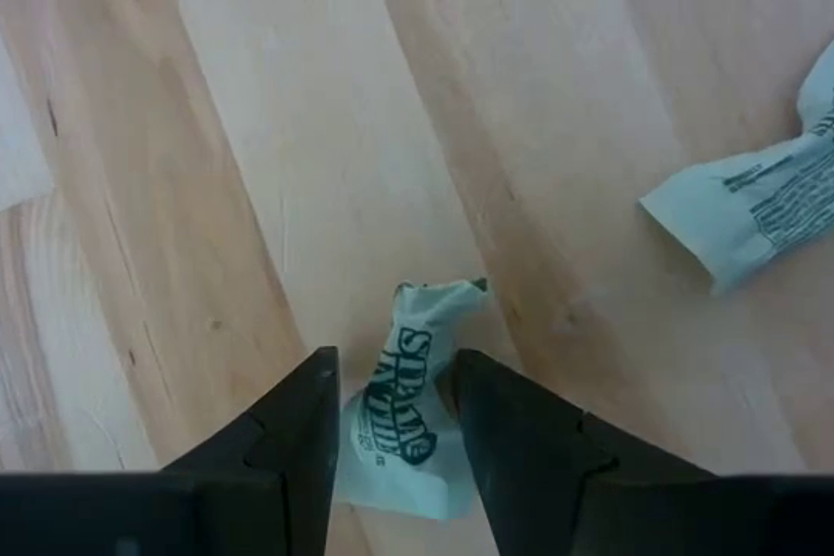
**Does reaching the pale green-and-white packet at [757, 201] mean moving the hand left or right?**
Hmm, right.

